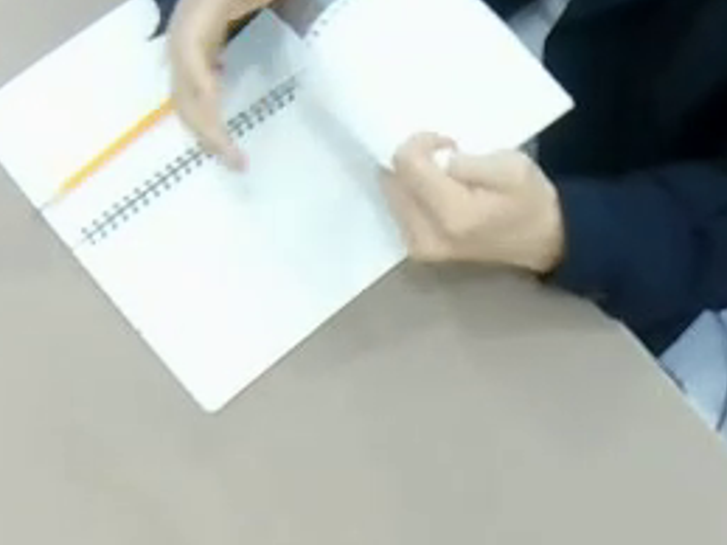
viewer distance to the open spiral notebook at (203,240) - 0.63 metres
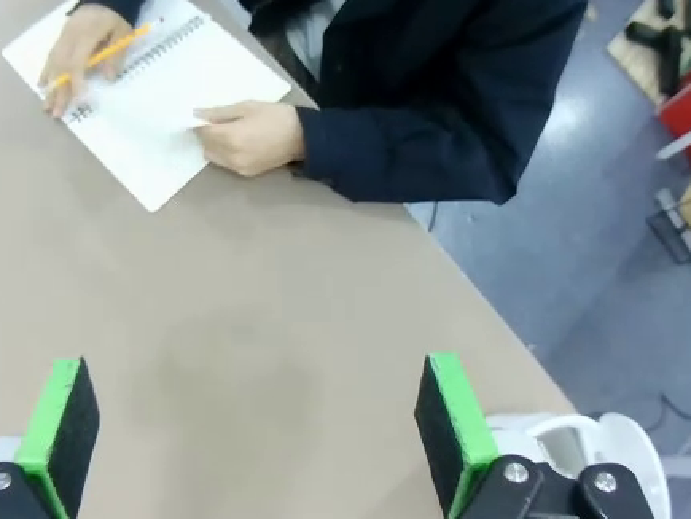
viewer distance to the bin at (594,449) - 0.48 metres
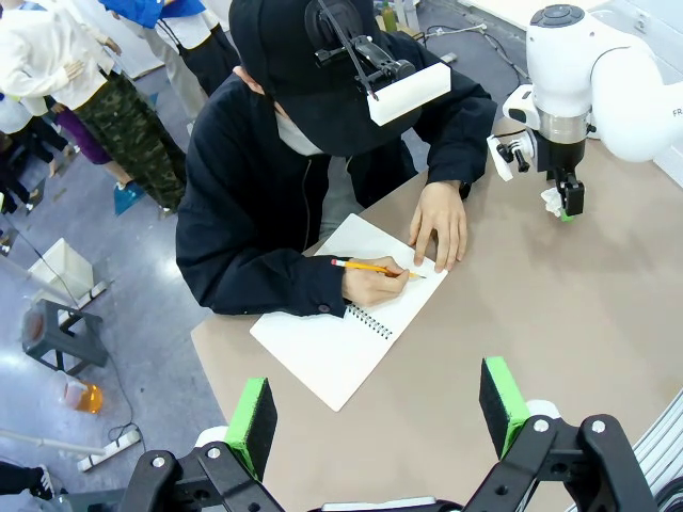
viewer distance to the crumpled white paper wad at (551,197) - 0.55 metres
